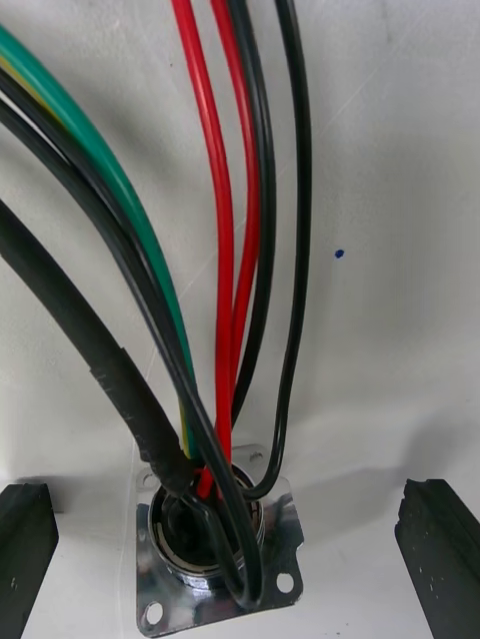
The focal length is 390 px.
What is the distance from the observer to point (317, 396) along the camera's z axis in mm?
97

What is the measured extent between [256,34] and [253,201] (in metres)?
0.027

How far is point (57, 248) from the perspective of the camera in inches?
3.03

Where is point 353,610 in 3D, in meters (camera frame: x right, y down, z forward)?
(0.042, 0.106, 0.140)

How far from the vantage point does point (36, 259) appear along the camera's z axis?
0.171 feet

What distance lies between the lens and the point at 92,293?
8.1 cm

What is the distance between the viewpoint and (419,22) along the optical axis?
0.064 metres

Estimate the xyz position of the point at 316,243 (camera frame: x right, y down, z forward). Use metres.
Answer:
(0.016, -0.015, 0.080)

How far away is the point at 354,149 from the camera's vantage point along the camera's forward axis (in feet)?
0.237

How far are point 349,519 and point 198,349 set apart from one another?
7.5 centimetres

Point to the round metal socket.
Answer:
(214, 559)

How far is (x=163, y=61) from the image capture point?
0.064m

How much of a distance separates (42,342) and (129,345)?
0.019m

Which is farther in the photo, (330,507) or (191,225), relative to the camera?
(330,507)

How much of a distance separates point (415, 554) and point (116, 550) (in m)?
0.085

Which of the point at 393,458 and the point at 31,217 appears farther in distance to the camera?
the point at 393,458

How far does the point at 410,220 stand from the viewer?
0.079 metres

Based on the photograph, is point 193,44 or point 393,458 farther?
point 393,458
